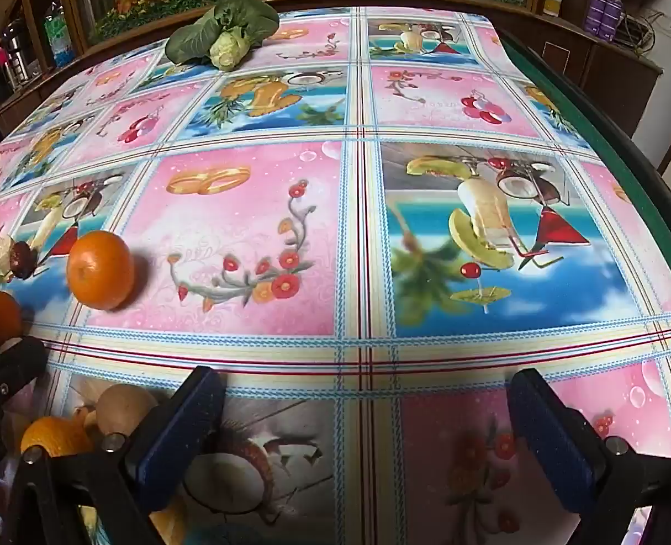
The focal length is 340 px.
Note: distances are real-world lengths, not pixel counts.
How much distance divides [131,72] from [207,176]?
0.370 metres

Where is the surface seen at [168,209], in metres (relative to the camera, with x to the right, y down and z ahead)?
(-0.095, -0.035, 0.174)

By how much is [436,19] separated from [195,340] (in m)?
0.467

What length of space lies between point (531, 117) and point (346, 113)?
15.2 cm

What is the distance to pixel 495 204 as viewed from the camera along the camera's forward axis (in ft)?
0.533

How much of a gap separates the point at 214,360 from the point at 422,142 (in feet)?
0.557

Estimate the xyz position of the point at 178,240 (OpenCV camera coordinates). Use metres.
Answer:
(-0.079, -0.016, 0.158)

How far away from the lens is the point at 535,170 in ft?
0.588

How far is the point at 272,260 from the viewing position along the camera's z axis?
14.8 cm

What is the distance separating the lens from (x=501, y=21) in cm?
83.6

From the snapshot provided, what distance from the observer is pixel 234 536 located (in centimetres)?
8.2

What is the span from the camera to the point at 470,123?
21.3 cm

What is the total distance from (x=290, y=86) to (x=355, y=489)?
290 mm

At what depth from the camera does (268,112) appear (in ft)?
0.761

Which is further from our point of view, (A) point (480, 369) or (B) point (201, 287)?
(B) point (201, 287)

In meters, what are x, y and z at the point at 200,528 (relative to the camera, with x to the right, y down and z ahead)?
(-0.047, 0.084, 0.083)

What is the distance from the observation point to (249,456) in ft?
0.325

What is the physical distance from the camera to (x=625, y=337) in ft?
0.359

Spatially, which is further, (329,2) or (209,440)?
(329,2)

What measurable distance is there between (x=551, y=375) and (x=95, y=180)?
0.302 m

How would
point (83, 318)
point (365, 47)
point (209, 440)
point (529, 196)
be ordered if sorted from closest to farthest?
point (209, 440)
point (83, 318)
point (529, 196)
point (365, 47)

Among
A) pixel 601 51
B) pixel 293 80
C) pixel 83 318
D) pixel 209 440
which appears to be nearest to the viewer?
pixel 209 440

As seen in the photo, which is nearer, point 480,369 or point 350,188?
point 480,369
